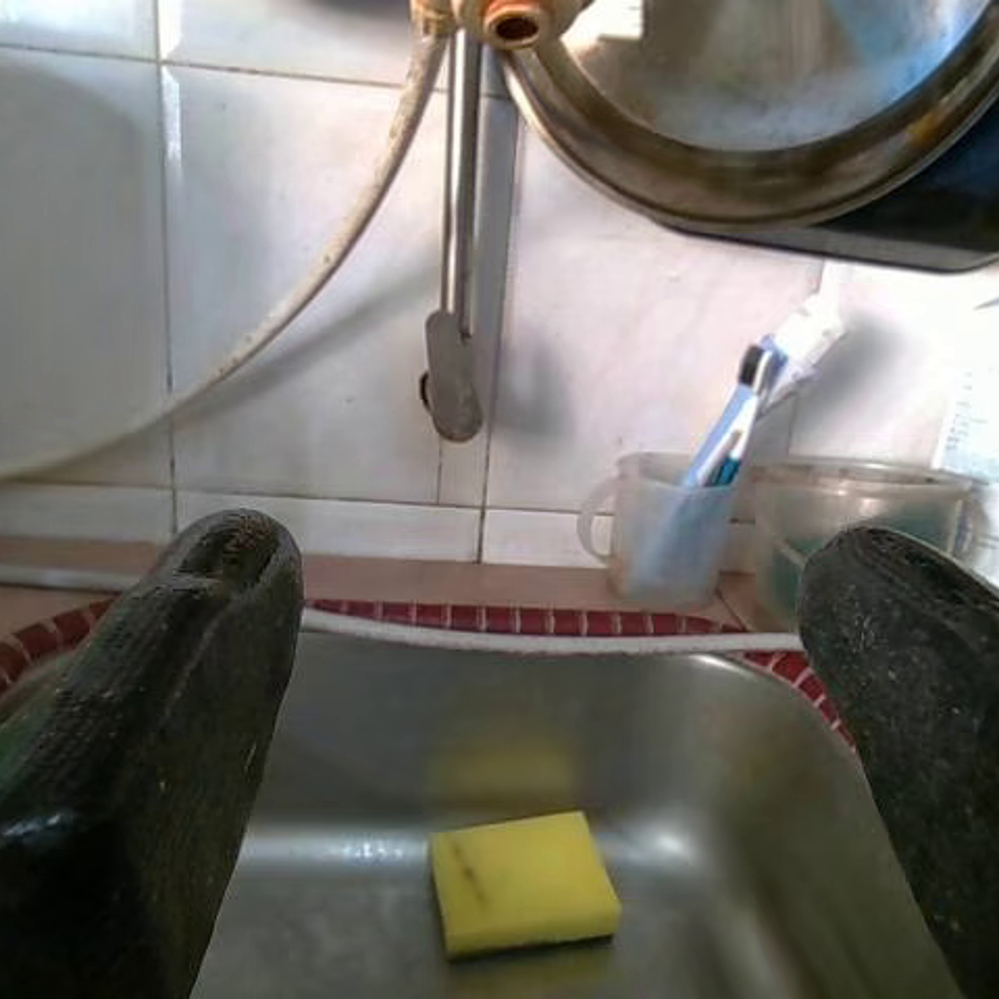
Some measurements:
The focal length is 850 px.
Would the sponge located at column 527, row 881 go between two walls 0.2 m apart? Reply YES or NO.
YES

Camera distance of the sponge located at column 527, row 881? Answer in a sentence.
From the viewpoint of this photo, the sponge located at column 527, row 881 is 45.4 cm away.

